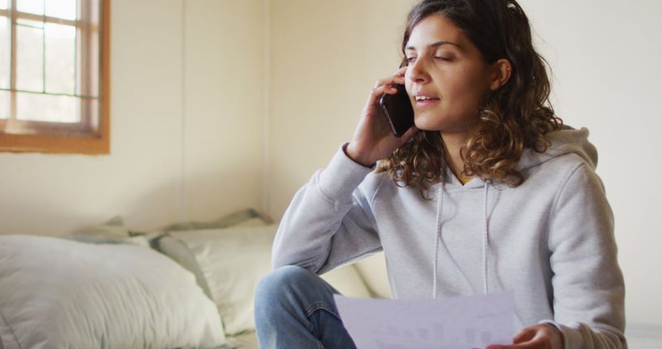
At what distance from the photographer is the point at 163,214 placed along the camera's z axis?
2.82 metres

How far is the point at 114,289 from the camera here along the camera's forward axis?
2064 millimetres

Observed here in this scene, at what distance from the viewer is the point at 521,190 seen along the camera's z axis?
122cm

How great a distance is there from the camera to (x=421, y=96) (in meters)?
1.33

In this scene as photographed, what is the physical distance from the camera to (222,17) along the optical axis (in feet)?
10.2

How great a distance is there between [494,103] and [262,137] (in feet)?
6.76

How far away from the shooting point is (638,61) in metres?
2.44

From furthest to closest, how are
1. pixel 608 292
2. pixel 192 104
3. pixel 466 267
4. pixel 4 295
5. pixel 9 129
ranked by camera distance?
pixel 192 104 → pixel 9 129 → pixel 4 295 → pixel 466 267 → pixel 608 292

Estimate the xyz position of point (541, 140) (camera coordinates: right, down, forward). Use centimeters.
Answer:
(33, -5, 124)

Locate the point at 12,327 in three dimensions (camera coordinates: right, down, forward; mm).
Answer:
(-777, 373, 1899)

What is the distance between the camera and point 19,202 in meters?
2.34

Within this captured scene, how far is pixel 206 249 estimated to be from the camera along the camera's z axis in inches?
98.6

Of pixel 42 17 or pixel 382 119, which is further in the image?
pixel 42 17

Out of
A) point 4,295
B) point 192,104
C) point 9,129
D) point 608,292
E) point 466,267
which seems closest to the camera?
point 608,292

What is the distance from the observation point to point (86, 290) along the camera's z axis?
200 cm

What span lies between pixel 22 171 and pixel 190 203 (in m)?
0.72

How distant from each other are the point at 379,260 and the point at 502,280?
5.82ft

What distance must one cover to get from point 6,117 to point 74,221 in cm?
39

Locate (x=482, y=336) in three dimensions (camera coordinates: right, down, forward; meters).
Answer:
(0.18, 0.19, 0.92)

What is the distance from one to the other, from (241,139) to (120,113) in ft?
2.10

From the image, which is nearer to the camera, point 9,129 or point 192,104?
point 9,129

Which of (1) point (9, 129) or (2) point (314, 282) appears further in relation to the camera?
(1) point (9, 129)

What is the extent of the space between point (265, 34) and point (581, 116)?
1.36 metres
